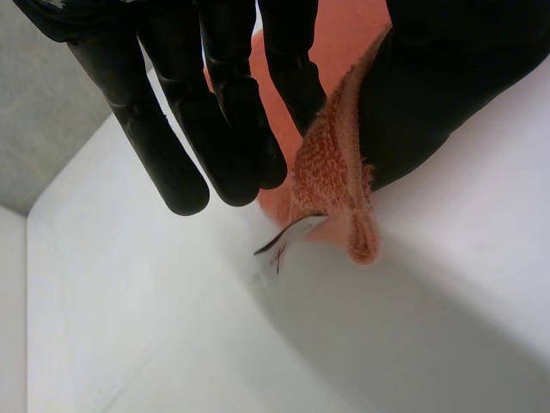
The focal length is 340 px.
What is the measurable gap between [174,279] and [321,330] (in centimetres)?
14.7

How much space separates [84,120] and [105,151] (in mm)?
133

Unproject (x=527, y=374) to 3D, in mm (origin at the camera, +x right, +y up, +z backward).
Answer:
(95, -63, -127)

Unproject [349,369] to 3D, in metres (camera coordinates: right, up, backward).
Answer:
(0.036, -0.078, -0.164)

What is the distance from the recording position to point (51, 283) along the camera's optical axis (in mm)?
420

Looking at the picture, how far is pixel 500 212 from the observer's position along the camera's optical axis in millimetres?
157

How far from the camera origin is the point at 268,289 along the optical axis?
21.7cm

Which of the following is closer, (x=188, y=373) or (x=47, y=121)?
(x=188, y=373)

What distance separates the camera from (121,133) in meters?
0.564

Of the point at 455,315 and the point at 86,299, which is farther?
the point at 86,299

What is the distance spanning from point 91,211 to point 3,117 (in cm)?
28.5

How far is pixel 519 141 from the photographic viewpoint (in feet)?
0.544

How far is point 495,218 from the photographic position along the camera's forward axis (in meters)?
0.157

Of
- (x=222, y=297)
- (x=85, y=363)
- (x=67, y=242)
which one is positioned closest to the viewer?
(x=222, y=297)

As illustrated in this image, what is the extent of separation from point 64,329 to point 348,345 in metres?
0.313

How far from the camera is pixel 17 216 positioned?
61.4 centimetres

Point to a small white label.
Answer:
(292, 235)

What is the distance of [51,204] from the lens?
1.916ft
